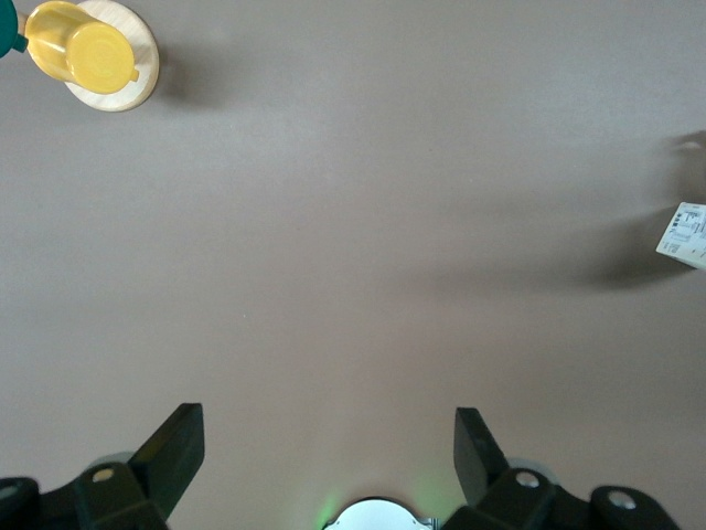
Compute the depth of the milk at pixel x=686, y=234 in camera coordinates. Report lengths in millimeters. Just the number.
538
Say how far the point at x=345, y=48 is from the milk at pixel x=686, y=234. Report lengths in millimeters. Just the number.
493
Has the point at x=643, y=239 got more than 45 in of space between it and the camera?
no
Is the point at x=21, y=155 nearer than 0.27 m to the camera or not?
no
